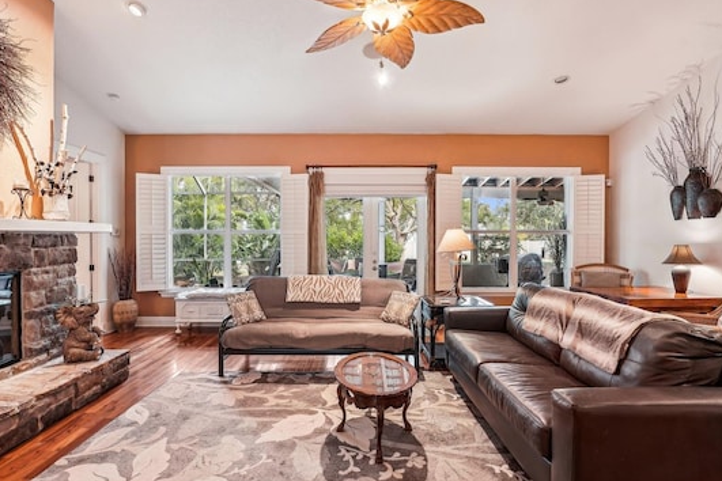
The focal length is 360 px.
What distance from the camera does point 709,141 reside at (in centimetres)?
368

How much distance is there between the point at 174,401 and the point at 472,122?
455cm

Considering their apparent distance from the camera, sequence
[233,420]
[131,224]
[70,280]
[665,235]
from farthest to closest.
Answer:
[131,224], [665,235], [70,280], [233,420]

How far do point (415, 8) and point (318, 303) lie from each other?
277 centimetres

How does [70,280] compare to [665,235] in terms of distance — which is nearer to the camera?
[70,280]

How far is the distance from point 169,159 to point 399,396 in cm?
466

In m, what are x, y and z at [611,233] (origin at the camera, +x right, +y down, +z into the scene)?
(3.57, -0.11, 5.16)

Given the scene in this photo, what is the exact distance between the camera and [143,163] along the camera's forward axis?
5050 mm

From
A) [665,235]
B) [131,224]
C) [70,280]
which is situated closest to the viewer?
[70,280]

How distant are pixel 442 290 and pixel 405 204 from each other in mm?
1325

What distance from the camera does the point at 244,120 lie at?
471 centimetres

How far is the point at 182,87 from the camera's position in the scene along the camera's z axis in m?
4.03

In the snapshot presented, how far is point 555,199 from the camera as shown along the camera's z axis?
17.3 feet

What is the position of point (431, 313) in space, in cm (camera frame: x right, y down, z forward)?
(70, 72, 356)

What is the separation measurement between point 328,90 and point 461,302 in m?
2.78

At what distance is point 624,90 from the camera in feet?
13.4

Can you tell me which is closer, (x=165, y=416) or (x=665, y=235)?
(x=165, y=416)

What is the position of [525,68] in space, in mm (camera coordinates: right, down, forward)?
(1707, -1789, 3745)

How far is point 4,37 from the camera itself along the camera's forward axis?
2497 millimetres

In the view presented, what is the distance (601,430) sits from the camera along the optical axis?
56.7 inches

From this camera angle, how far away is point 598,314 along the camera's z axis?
2.27 m

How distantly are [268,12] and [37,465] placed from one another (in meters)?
3.54

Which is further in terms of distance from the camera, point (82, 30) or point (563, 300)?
point (82, 30)
